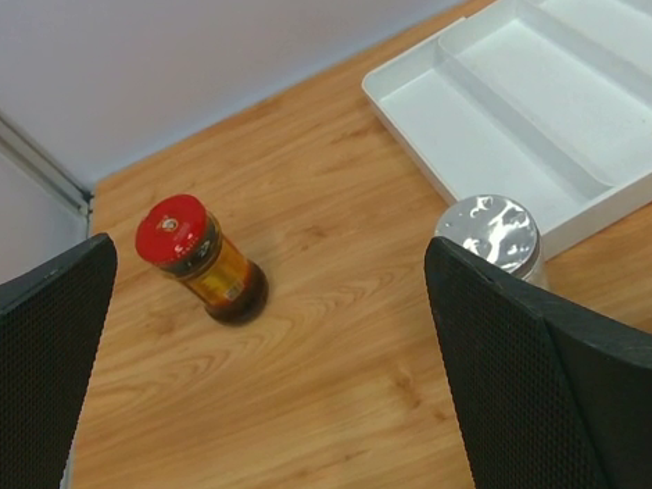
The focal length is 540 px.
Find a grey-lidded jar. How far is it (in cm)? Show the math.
Pixel: (491, 227)
Endpoints: (451, 205), (541, 251)
Apparent size = √((541 − 451)² + (251 − 205)²) = 101 px
Real size ≈ 5.6 cm
Depth = focal length × real size / apparent size = 540 × 5.6 / 101 = 29.9 cm
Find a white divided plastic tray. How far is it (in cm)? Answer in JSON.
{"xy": [559, 102], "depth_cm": 51.2}
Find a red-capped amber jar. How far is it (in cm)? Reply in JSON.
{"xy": [179, 238], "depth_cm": 43.3}
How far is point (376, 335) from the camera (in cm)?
45.6
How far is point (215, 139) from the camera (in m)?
0.718
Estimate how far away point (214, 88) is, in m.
0.724
